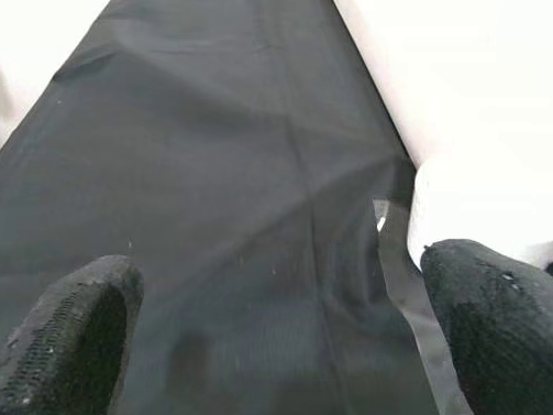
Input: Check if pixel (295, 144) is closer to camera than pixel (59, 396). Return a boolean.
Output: false
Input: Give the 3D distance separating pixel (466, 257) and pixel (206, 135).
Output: ~8.0 inches
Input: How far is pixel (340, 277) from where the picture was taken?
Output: ~7.3 inches
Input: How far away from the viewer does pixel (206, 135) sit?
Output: ~10.5 inches
